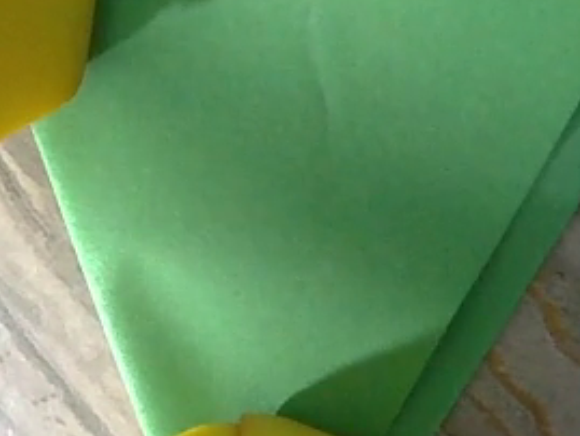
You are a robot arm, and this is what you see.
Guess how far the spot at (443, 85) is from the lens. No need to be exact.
7 centimeters
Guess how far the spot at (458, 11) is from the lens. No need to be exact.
7 centimeters
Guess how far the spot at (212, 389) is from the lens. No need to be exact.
9 centimeters
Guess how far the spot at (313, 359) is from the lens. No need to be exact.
9 centimeters
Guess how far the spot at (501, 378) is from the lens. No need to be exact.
8 centimeters
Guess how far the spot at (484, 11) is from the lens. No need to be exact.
7 centimeters
